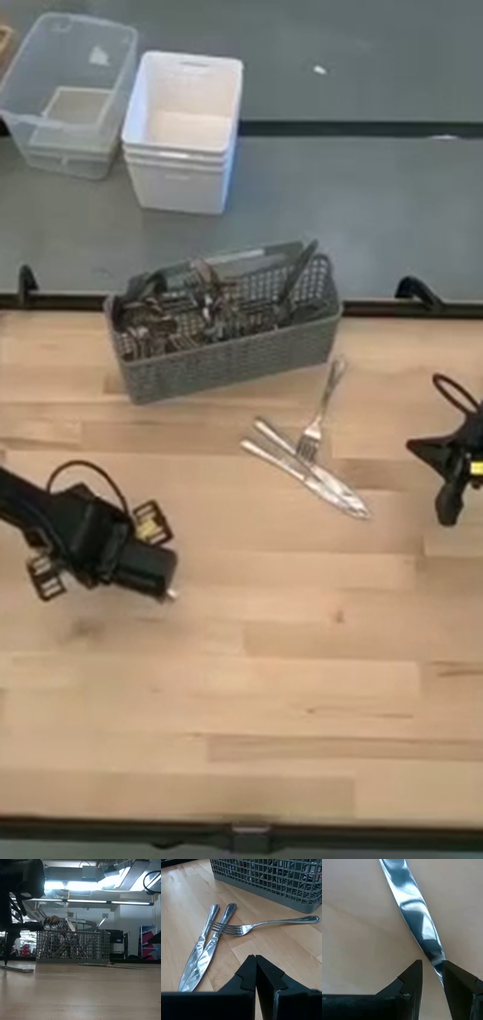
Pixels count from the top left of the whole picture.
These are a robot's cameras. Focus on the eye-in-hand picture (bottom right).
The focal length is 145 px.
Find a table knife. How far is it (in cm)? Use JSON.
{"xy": [413, 917], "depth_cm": 10.6}
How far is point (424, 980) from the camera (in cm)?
11.6
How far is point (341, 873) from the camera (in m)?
0.101
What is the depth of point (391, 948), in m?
0.110
